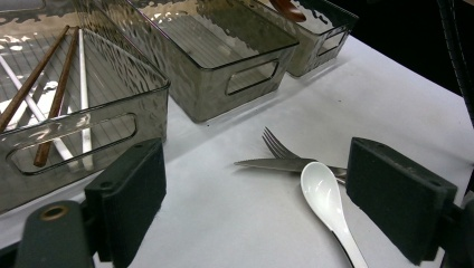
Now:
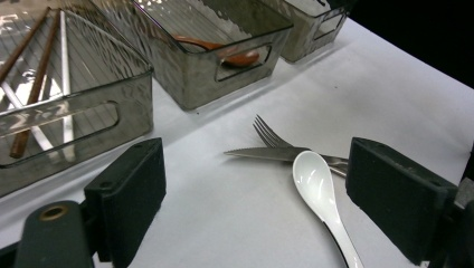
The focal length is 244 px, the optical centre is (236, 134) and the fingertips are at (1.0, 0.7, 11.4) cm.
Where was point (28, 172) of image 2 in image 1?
[49, 180]
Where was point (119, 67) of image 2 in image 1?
[134, 82]
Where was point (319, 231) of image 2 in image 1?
[328, 240]
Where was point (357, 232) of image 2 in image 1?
[365, 242]
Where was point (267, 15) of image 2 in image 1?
[274, 32]
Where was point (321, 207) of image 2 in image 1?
[329, 216]
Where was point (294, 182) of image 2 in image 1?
[302, 192]
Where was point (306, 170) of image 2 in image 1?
[314, 180]
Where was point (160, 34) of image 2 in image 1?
[174, 50]
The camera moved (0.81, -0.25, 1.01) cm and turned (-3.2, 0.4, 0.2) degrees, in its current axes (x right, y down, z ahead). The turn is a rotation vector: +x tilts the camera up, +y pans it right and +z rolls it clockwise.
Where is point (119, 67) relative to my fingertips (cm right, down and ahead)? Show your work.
In image 1: (134, 82)
Lens distortion: small, but there's too little parallax to triangulate reliably
Depth by eye ≈ 25.3 cm
Right of the camera ≈ -12.3 cm
Down from the camera ≈ -7.0 cm
From the fingertips = (right, down, depth) − fingertips = (-12.3, -7.0, 25.3) − (1.0, 0.7, 11.4) = (-13.3, -7.7, 13.9) cm
Is that point where the fingertips would close? no
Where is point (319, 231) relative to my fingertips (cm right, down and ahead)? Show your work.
In image 1: (328, 240)
Lens distortion: small
With the camera's turn undone = (328, 240) rotated by (3.2, -0.4, -0.2) degrees = (324, 224)
Shift in y = 224 − 231 = -7 px, too small to triangulate
Depth by eye ≈ 22.0 cm
Right of the camera = (x − centre x) × depth / focal length = (319 − 236) × 22.0 / 244 = 7.5 cm
Down from the camera = (y − centre y) × depth / focal length = (231 − 134) × 22.0 / 244 = 8.7 cm
From the fingertips = (right, down, depth) − fingertips = (7.5, 8.7, 22.0) − (1.0, 0.7, 11.4) = (6.5, 8.0, 10.6) cm
Is that point where the fingertips would close? no
